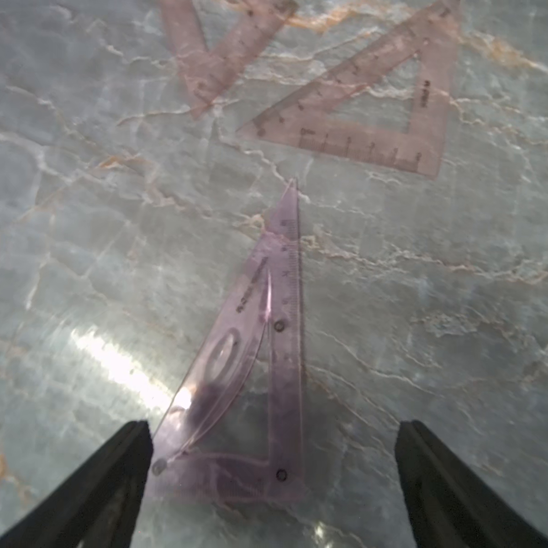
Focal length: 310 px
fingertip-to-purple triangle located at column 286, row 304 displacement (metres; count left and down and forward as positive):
[-0.006, -0.020, 0.043]
